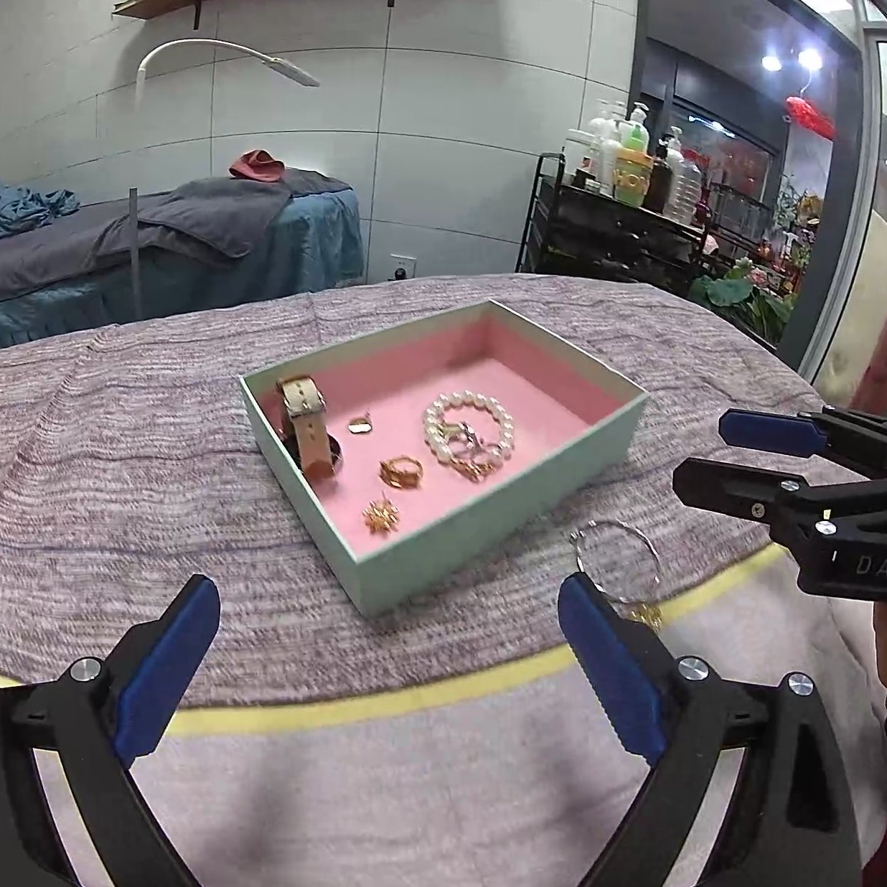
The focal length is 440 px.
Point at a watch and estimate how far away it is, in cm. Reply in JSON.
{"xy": [306, 407], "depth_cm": 21.6}
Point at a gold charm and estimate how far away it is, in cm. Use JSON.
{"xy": [381, 514], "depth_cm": 22.7}
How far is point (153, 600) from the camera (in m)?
0.183
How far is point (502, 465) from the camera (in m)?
0.256
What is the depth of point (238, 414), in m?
0.293
